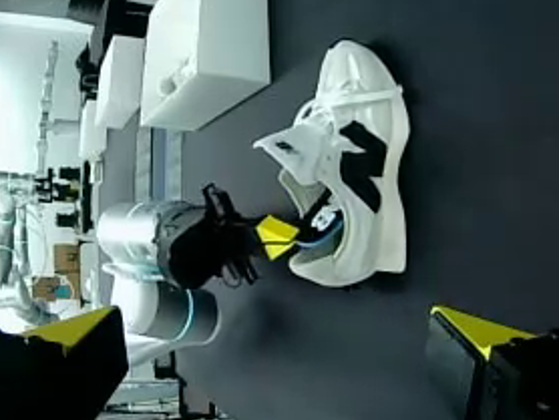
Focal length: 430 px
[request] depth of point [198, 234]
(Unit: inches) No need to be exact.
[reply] Depth: 19 in.
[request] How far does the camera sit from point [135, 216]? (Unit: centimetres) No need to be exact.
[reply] I'd say 58 cm.
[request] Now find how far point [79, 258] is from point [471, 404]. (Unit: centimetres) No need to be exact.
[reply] The distance is about 481 cm.
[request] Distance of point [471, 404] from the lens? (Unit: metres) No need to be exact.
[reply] It's about 0.08 m away.
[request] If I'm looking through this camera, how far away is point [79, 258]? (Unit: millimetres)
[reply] 4301 mm.
